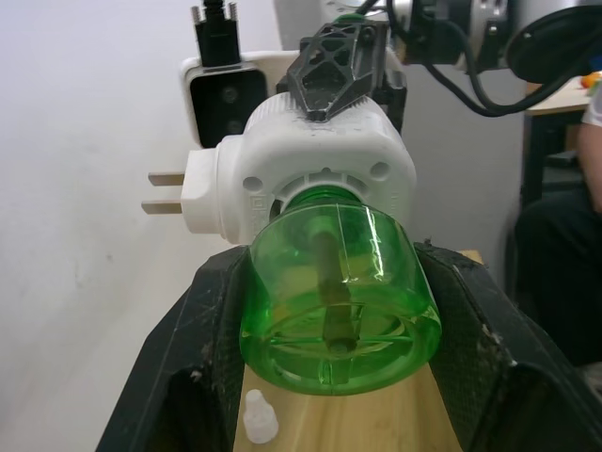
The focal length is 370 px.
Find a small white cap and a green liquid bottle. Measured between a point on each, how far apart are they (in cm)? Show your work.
Small white cap: pixel (260, 419), depth ≈ 28.7 cm
Green liquid bottle: pixel (341, 315), depth ≈ 7.3 cm
Gap in the image plane ≈ 13.9 cm
Depth gap = 28.7 − 7.3 = 21.4 cm
Distance = √(gap in the image plane² + depth gap²) = √(13.9² + 21.4²) = 25.5 cm
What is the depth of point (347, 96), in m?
0.109
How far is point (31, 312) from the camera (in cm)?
19.8
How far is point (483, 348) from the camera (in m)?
0.062
